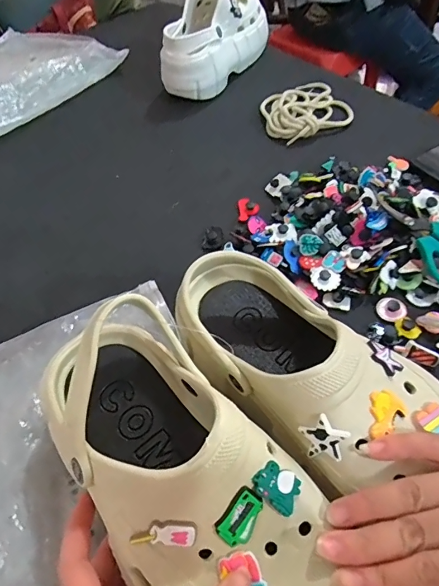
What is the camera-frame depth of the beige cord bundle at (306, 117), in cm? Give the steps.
Edge pixels: (266, 132), (349, 105)
Physical span across the line of sight: about 12.9 cm
Span in the image = sqrt((349 - 266)^2 + (132 - 105)^2) = 87 px
Focal length: about 410 px
Distance from the camera = focal length * physical span / span in the image = 410 * 12.9 / 87 = 60.8 cm
